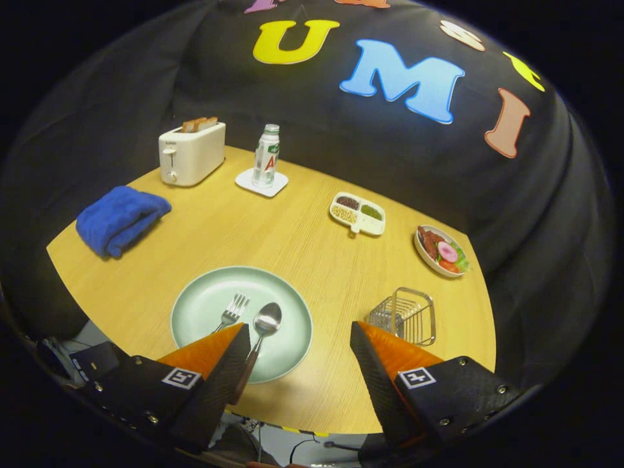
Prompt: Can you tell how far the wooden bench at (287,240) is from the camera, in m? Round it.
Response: 0.44m

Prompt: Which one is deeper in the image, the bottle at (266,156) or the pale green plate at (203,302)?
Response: the bottle

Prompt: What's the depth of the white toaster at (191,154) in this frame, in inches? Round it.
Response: 17in

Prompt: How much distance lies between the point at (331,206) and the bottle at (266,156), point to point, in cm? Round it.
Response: 23cm

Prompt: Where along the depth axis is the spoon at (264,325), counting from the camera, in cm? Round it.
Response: 28cm

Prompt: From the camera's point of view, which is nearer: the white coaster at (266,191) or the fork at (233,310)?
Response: the fork

